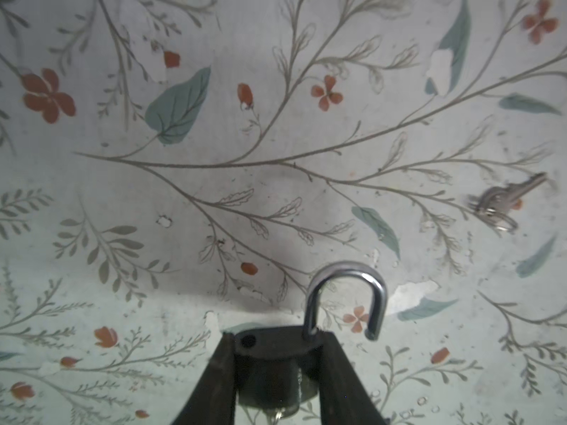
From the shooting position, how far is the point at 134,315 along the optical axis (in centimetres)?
11.7

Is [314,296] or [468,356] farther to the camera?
[468,356]

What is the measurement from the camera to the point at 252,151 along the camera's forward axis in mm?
100

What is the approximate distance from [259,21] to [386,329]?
14.6 cm

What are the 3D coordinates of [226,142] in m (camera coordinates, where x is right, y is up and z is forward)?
(-0.024, 0.027, 0.099)

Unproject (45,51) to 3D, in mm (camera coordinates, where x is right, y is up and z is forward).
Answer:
(-89, 56, 87)

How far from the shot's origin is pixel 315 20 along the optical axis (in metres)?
0.090

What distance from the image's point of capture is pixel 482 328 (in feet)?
0.429

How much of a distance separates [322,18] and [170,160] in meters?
0.080

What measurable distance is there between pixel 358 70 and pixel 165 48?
7.5 cm

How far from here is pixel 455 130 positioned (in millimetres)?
103

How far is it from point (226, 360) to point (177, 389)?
0.079 m

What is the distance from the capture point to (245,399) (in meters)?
0.089

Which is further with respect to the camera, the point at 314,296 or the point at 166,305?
the point at 166,305

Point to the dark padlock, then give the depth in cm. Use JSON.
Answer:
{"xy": [273, 355], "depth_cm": 8.1}

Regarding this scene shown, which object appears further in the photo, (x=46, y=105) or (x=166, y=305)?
(x=166, y=305)

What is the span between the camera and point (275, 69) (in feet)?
0.306

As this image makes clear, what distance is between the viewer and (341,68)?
0.095 metres
